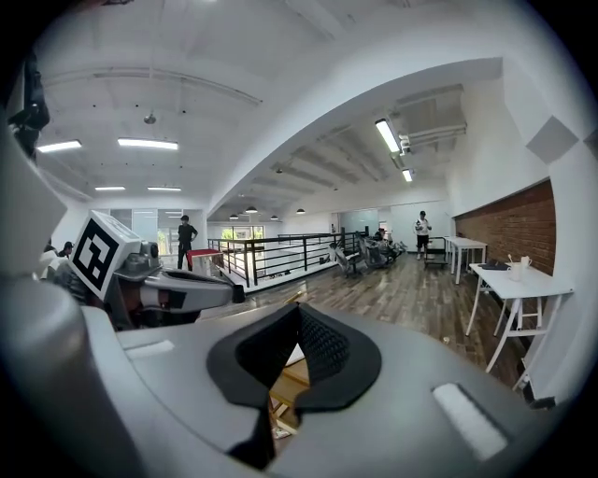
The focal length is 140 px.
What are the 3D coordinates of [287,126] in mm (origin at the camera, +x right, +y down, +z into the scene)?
(-139, -1252, 1413)

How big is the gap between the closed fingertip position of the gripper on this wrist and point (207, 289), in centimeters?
9.6

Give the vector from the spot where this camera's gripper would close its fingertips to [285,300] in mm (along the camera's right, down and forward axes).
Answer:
(-221, 1047, 2092)

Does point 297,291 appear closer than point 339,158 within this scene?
Yes

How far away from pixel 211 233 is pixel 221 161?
2.783 metres

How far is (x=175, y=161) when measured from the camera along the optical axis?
3.537 meters

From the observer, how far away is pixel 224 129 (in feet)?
8.834

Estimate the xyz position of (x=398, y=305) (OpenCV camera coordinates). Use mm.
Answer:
(1431, 1042, 1661)

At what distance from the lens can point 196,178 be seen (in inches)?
196.04

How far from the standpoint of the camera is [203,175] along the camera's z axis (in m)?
5.024

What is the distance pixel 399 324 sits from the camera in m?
1.270

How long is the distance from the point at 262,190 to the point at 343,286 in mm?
4396

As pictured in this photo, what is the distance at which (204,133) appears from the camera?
268.1 cm

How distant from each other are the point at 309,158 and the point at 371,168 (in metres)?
2.407

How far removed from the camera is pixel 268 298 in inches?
88.94

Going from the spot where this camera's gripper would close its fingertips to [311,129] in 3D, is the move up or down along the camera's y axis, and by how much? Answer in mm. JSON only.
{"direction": "up", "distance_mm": 1100}

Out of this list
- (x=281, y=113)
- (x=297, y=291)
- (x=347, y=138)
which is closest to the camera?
(x=281, y=113)

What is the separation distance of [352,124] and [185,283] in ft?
10.919

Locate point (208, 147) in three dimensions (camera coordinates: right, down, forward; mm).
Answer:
(-2625, -2494, 3315)

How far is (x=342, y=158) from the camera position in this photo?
423.6 centimetres

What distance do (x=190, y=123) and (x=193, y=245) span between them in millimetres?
4397

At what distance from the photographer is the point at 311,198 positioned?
5.534 meters

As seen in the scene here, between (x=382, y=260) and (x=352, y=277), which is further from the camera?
(x=382, y=260)

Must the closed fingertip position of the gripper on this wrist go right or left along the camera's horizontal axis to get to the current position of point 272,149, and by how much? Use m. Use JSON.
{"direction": "left", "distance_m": 0.334}

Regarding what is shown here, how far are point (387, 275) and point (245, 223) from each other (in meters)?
4.977

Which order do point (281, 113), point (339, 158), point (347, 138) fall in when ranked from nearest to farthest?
point (281, 113)
point (347, 138)
point (339, 158)

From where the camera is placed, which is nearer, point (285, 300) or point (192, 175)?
point (285, 300)
